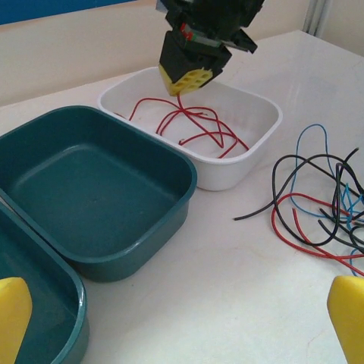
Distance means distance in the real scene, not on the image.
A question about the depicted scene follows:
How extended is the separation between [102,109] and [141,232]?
0.18 meters

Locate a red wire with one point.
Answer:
(179, 103)

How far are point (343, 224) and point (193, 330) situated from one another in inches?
8.23

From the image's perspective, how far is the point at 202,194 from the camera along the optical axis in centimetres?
37.9

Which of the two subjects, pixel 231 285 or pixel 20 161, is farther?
pixel 20 161

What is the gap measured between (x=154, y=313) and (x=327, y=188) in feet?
0.87

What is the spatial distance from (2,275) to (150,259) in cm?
15.2

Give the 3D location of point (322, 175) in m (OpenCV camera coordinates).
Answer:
(0.187, -0.009, 0.402)

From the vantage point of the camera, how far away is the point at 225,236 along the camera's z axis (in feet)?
1.10

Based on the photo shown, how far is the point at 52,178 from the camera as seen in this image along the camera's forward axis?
1.301 feet

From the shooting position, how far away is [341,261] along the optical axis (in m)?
0.31

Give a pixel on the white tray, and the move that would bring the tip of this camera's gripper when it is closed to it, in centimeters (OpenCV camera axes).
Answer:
(248, 163), offset (8.2, -5.7, 27.0)

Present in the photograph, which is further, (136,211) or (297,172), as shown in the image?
(297,172)

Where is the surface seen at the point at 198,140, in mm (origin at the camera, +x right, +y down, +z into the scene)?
(25, -62, 452)

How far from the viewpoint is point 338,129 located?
1.559 ft

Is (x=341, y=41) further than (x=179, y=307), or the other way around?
(x=341, y=41)

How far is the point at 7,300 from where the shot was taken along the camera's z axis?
3.22 inches

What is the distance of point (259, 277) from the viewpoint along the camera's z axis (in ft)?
0.99

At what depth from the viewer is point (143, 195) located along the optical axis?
37.5cm
